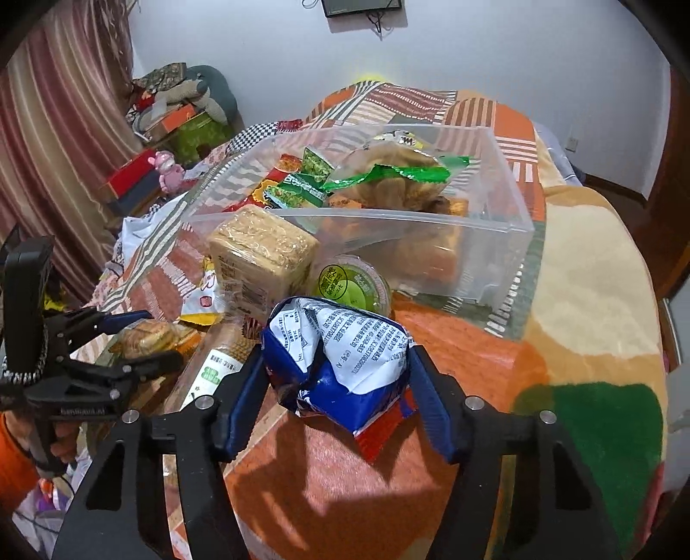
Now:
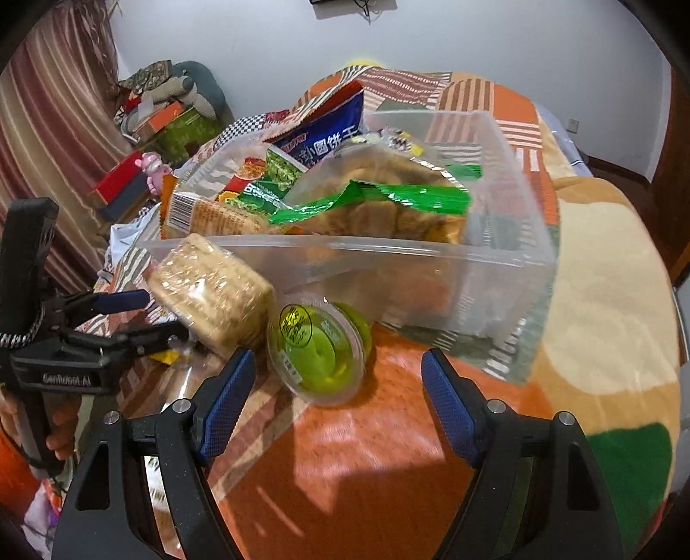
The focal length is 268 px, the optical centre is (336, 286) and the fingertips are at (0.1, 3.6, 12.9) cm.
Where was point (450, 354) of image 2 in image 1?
[456, 315]
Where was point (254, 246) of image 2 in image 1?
[299, 216]
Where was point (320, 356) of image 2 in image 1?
[353, 304]
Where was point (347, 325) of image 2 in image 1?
[376, 276]
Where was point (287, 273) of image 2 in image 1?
[326, 241]
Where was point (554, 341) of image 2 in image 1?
[544, 312]
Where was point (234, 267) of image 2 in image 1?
[288, 227]
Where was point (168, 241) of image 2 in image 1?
[216, 214]
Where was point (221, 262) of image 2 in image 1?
[276, 223]
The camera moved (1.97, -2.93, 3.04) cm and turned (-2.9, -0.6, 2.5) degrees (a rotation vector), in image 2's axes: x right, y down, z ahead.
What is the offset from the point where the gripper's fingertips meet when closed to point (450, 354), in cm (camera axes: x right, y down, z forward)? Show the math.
Same point in image 1: (456, 315)
Lens distortion: small
With the camera's turn undone = (456, 315) rotated by (2.9, 0.6, -2.5) degrees = (460, 296)
Parallax in y = 296 − 354 = -58 px
Pixels from centre = 296 − 286 = 10 px
Depth = (focal length × move down − pixels from centre × move ahead) ÷ parallax = (268 × (-2.93) − 10 × 3.04) ÷ (-58) = (-785.24 − 30.4) ÷ (-58) = -815.64 ÷ (-58) = 14.1 cm
Right of the camera ≈ 6.5 cm
Down from the camera ≈ 4.0 cm
From the fingertips = (right, down, depth) − fingertips = (6.5, 4.0, 14.1) − (0.1, 3.6, 12.9) = (6.4, 0.4, 1.2) cm
Is that point where the fingertips would close? no
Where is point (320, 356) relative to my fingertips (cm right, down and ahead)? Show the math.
Same point in image 1: (353, 304)
Lens distortion: small
With the camera's turn undone = (353, 304) rotated by (2.9, 0.6, -2.5) degrees = (356, 290)
Parallax in y = 290 − 356 = -66 px
Pixels from centre = 290 − 286 = 4 px
Depth = (focal length × move down − pixels from centre × move ahead) ÷ parallax = (268 × (-2.93) − 4 × 3.04) ÷ (-66) = (-785.24 − 12.16) ÷ (-66) = -797.4 ÷ (-66) = 12.1 cm
Right of the camera ≈ -0.8 cm
Down from the camera ≈ 3.3 cm
From the fingertips = (right, down, depth) − fingertips = (-0.8, 3.3, 12.1) − (0.1, 3.6, 12.9) = (-0.9, -0.3, -0.8) cm
Is that point where the fingertips would close? yes
